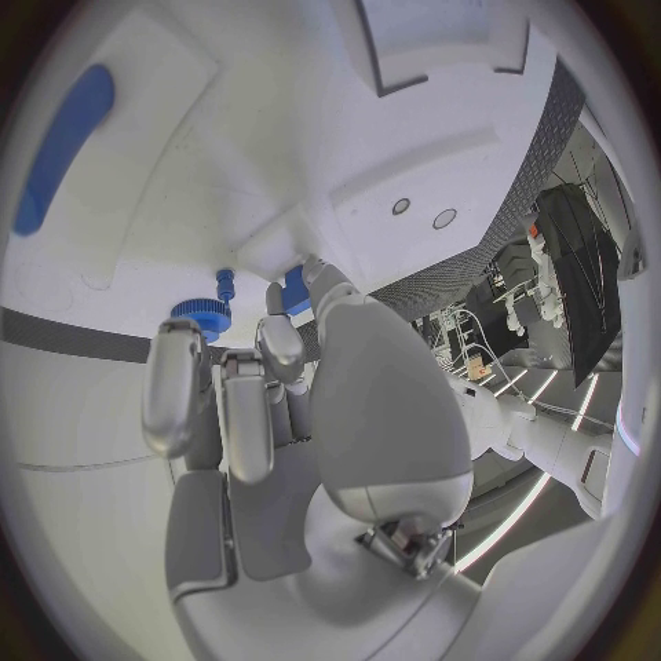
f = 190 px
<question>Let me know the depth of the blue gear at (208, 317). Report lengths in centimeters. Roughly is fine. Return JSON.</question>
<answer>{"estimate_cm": 16}</answer>
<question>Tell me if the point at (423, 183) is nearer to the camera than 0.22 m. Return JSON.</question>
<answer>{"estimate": true}</answer>
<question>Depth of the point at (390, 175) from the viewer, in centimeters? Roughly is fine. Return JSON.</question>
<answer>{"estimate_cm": 9}</answer>
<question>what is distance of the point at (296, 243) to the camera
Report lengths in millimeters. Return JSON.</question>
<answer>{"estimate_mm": 119}</answer>
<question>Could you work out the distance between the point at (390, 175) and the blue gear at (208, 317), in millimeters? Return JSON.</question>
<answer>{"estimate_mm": 171}</answer>
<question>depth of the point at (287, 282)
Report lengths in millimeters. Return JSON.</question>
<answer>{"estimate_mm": 142}</answer>
